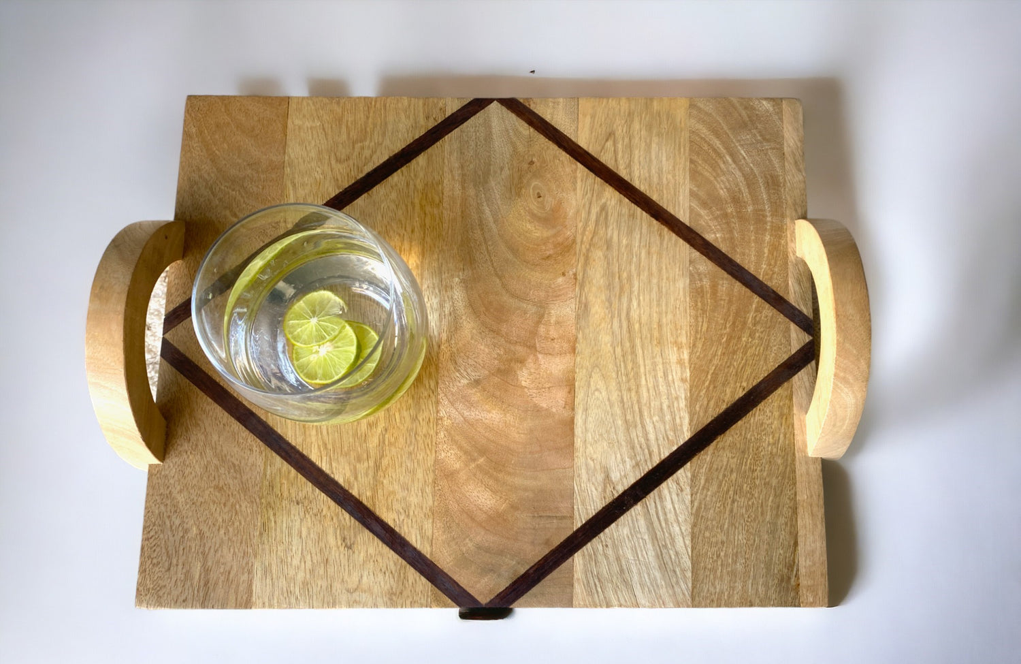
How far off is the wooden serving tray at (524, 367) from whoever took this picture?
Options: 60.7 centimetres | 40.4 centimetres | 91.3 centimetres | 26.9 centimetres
60.7 centimetres
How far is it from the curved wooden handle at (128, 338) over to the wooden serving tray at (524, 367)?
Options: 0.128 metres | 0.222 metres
0.222 metres
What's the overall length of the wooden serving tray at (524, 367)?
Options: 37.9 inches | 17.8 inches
17.8 inches
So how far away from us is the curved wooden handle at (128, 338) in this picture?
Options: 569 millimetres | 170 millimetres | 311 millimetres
569 millimetres
